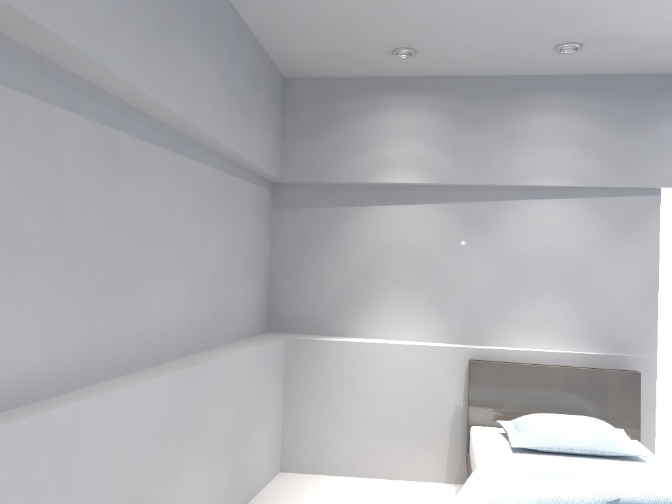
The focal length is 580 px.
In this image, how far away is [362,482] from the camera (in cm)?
380

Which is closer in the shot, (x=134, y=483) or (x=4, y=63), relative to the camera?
(x=4, y=63)

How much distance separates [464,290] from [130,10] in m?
2.77

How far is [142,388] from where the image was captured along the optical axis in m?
2.26

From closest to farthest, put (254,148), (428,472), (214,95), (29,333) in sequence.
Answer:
(29,333), (214,95), (254,148), (428,472)

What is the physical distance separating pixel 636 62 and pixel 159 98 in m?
2.97

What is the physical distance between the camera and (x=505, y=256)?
13.0ft

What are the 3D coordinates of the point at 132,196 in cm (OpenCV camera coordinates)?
(-84, -23, 239)

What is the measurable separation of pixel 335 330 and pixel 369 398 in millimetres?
550

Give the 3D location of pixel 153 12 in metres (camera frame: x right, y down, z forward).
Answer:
(-0.70, -0.91, 2.22)

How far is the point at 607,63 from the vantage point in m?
3.69

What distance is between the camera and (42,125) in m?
1.85

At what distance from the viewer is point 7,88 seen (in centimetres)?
170

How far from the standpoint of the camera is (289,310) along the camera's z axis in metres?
4.24

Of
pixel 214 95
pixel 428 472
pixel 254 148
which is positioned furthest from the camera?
pixel 428 472

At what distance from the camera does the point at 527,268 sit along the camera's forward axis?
12.9ft

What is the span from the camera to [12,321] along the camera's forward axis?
1749 millimetres

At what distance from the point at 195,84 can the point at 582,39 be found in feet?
7.25

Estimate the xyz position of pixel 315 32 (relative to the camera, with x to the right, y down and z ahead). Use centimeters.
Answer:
(-12, -128, 339)

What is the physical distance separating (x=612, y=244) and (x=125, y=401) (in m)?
3.17

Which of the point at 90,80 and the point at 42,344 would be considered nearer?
the point at 42,344

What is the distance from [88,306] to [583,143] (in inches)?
127

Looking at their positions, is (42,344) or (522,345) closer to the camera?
(42,344)
